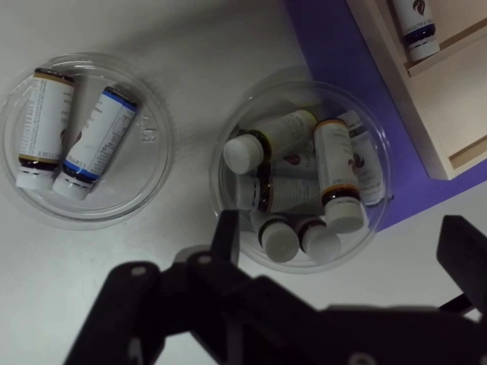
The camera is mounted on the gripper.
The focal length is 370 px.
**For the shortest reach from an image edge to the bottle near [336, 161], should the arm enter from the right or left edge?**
Right.

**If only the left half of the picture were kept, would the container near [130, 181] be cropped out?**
No.

